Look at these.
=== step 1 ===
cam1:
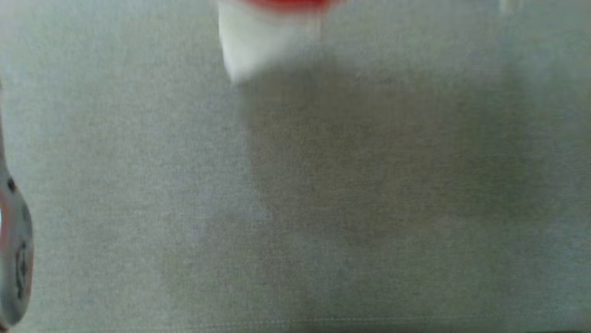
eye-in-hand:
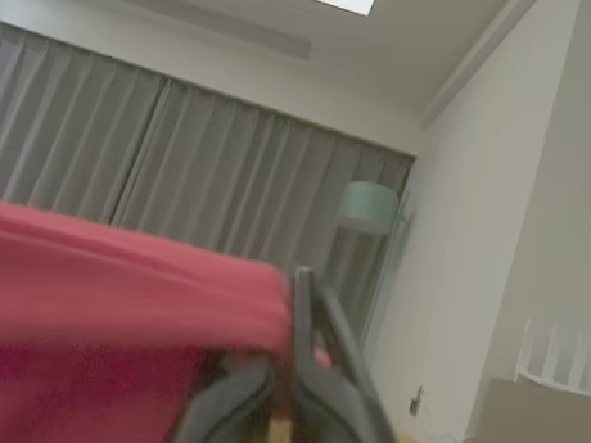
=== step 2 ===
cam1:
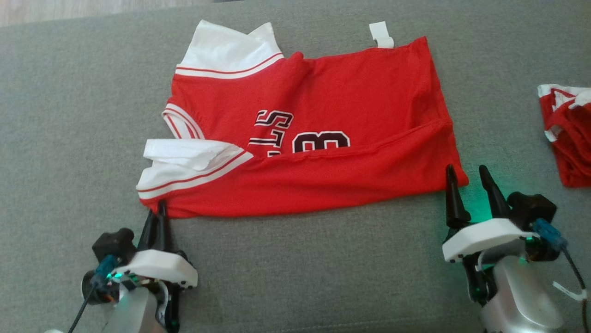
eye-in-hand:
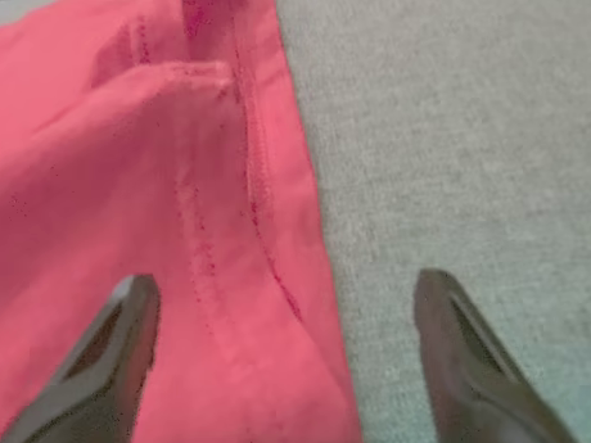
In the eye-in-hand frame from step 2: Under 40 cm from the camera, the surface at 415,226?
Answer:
yes
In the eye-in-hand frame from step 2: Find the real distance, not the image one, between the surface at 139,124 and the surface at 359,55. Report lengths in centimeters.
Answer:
9 cm
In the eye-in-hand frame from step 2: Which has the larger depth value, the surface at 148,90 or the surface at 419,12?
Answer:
the surface at 419,12
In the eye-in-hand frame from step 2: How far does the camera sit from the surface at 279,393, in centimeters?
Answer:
11 cm
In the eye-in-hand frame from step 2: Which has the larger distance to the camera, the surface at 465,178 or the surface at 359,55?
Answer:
the surface at 359,55
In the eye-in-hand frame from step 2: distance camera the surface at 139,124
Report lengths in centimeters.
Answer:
14 cm
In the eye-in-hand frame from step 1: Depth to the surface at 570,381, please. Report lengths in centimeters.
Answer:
153 cm
